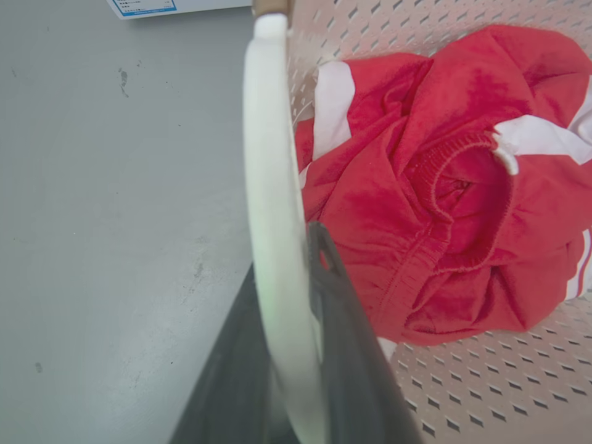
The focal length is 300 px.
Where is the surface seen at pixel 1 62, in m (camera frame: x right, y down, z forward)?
(-0.414, -0.224, 0.407)

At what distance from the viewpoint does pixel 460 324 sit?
23.7 centimetres

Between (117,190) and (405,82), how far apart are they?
0.39m

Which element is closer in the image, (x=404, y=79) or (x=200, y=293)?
(x=404, y=79)

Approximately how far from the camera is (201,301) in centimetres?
42.9

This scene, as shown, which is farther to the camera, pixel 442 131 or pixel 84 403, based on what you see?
pixel 84 403

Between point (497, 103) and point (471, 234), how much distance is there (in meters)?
0.09

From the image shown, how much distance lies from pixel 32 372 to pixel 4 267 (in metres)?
0.15

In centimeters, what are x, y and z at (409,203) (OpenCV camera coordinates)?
(7.1, -1.2, 18.9)

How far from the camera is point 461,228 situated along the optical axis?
21.9cm

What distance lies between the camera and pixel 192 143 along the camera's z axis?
431 millimetres

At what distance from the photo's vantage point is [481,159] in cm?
19.5

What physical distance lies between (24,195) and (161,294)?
0.23 metres

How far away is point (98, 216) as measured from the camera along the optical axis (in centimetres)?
42.1

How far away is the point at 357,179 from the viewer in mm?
189

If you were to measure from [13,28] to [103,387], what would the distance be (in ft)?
1.70

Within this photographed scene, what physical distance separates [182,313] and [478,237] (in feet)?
1.23

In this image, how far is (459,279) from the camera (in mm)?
228

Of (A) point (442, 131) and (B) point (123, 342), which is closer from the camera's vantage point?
(A) point (442, 131)

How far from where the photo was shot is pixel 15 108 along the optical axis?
1.346ft

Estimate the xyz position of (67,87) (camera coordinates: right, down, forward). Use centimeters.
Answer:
(-31.9, -18.8, 41.6)
